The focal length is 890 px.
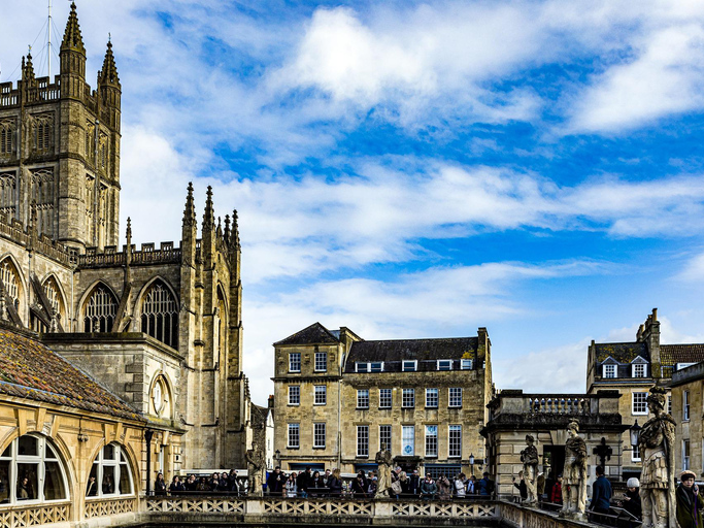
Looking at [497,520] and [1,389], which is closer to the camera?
[1,389]

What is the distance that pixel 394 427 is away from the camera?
59837 mm

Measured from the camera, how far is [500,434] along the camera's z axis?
2913 cm

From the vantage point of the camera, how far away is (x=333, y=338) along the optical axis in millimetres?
61237

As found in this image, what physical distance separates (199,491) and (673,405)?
21599mm

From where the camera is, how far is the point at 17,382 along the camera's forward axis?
75.2 feet

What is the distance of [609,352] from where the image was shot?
6005 centimetres

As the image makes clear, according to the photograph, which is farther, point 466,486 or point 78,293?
point 78,293

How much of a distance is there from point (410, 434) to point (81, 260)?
24.8 m

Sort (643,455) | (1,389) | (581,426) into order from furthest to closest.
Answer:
1. (581,426)
2. (1,389)
3. (643,455)

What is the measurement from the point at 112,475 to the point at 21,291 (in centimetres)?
2633

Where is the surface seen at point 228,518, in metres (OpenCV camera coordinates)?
(-4.41, 9.05, 31.65)

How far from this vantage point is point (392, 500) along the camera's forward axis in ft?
102

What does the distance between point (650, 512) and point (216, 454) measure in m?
45.5

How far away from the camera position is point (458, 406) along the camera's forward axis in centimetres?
5931

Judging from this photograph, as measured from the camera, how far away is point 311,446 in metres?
60.1

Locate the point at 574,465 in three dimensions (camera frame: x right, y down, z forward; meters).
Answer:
(4.72, 4.28, 18.97)

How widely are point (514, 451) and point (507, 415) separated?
1.18 metres

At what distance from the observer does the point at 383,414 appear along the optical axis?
6033 cm

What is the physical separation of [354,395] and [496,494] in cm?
3105

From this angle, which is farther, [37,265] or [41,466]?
[37,265]

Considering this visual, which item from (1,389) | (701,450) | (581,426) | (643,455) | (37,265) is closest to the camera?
(643,455)

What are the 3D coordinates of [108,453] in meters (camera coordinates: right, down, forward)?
(-7.79, 6.06, 28.39)
